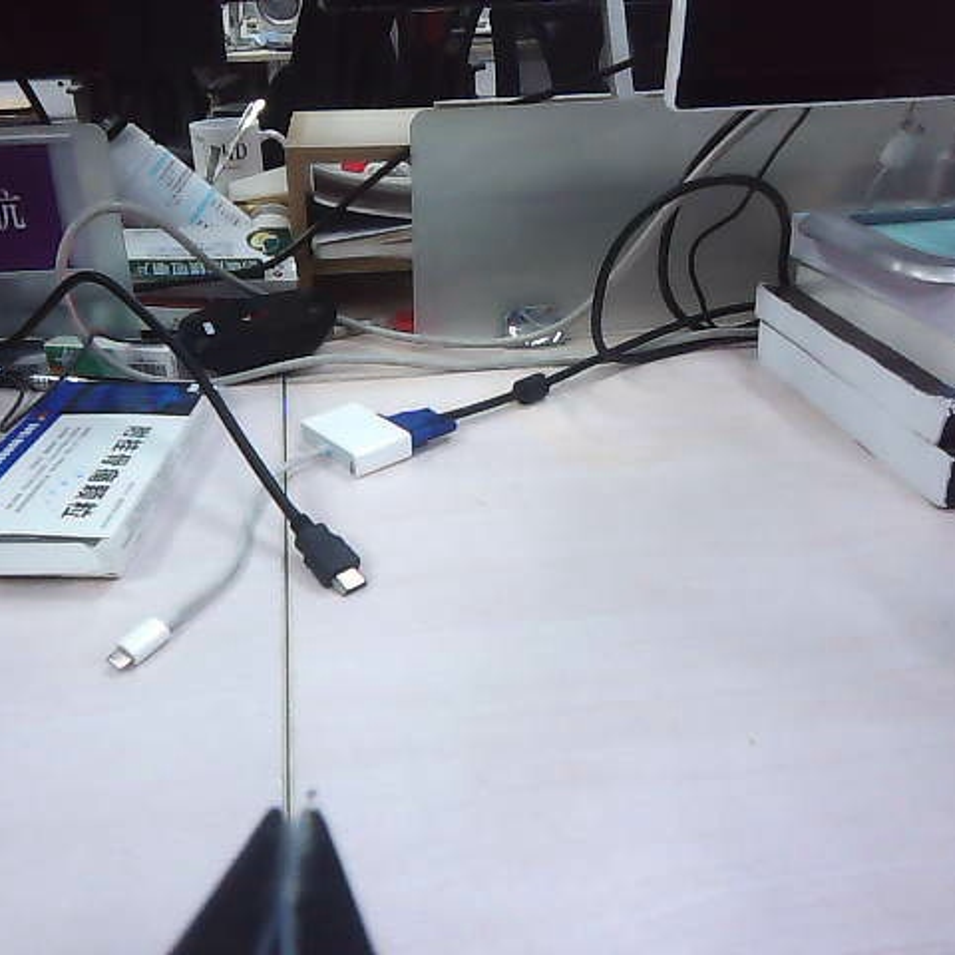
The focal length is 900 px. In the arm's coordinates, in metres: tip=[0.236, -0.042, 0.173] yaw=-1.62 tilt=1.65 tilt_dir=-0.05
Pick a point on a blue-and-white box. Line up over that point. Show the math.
Blue-and-white box: pixel (68, 480)
Going straight down, the gripper lands: below the image
Offset right in the image ≈ -0.161 m
Offset up in the image ≈ 0.345 m
Image right, in the arm's axes = (cos(yaw), sin(yaw)) = (cos(-1.62), sin(-1.62)) = (-0.049, -0.999)
Image up, in the arm's axes = (-sin(yaw), cos(yaw)) = (0.999, -0.049)
Move = offset right * image right + offset up * image up = -0.161 * (-0.049, -0.999) + 0.345 * (0.999, -0.049) = (0.353, 0.144) m
Target = tip + move = (0.236, -0.042) + (0.353, 0.144) = (0.589, 0.102) m
Length of the move = sqrt(0.353^2 + 0.144^2) = 0.381 m
Lined up before the move (within 0.02 m)? 0.381 >= 0.02, so no
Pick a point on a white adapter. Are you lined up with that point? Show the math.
White adapter: pixel (355, 440)
Going straight down, the gripper lands: below the image
Offset right in the image ≈ -0.018 m
Offset up in the image ≈ 0.399 m
Image right, in the arm's axes = (cos(yaw), sin(yaw)) = (cos(-1.62), sin(-1.62)) = (-0.049, -0.999)
Image up, in the arm's axes = (-sin(yaw), cos(yaw)) = (0.999, -0.049)
Move = offset right * image right + offset up * image up = -0.018 * (-0.049, -0.999) + 0.399 * (0.999, -0.049) = (0.399, -0.002) m
Target = tip + move = (0.236, -0.042) + (0.399, -0.002) = (0.635, -0.044) m
Length of the move = sqrt(0.399^2 + (-0.002)^2) = 0.399 m
Lined up (within 0.02 m)? 0.399 >= 0.02, so no
